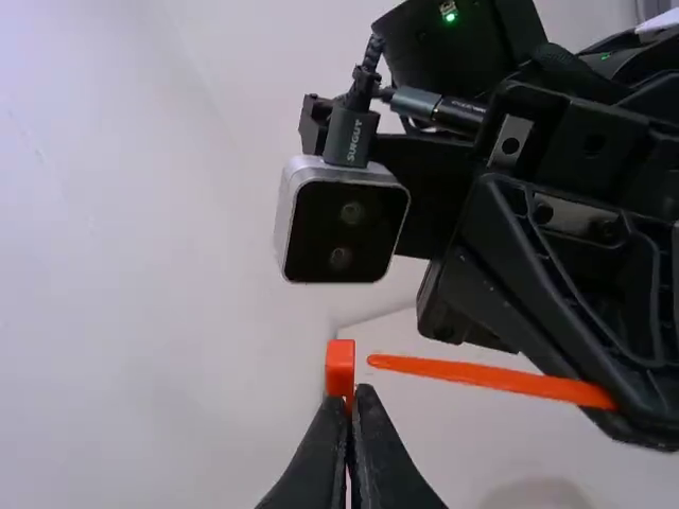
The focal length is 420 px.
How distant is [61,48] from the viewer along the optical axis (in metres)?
0.50

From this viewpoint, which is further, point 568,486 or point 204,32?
point 204,32

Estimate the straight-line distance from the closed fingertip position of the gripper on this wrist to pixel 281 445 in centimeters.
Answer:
63.2

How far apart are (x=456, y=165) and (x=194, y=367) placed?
476mm

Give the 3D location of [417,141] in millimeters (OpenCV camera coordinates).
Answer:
(26, -44, 157)

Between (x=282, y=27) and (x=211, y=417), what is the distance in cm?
68.6

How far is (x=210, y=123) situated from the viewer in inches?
31.72

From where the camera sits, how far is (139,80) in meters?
0.63

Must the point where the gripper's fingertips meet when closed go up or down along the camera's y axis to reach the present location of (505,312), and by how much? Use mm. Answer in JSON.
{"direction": "up", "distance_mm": 19}

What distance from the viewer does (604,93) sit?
19.1 centimetres

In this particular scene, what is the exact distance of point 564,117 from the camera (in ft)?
0.45

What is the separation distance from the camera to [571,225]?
134mm

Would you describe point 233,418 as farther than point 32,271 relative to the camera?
Yes

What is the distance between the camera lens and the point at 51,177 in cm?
42.8

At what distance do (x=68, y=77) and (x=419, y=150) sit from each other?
0.53 meters

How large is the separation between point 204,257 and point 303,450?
611 mm

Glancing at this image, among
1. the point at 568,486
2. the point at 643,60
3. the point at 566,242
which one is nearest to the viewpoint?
the point at 566,242

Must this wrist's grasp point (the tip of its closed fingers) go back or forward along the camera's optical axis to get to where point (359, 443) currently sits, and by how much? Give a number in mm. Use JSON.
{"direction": "back", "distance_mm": 25}

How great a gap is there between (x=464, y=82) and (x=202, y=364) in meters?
0.49

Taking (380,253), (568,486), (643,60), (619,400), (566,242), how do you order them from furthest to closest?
(568,486) > (643,60) > (380,253) > (566,242) > (619,400)

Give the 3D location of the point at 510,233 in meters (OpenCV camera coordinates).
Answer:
(0.047, -0.007, 0.120)

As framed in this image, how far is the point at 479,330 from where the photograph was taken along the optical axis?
16.6 cm

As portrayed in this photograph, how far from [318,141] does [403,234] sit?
0.172ft

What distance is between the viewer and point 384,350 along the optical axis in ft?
3.00

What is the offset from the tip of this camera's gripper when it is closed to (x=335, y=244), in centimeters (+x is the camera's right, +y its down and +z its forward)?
(-0.5, -3.9, 5.3)

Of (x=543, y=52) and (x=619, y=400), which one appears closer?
(x=619, y=400)

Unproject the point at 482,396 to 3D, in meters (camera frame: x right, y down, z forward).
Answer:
(0.224, 0.231, 0.693)
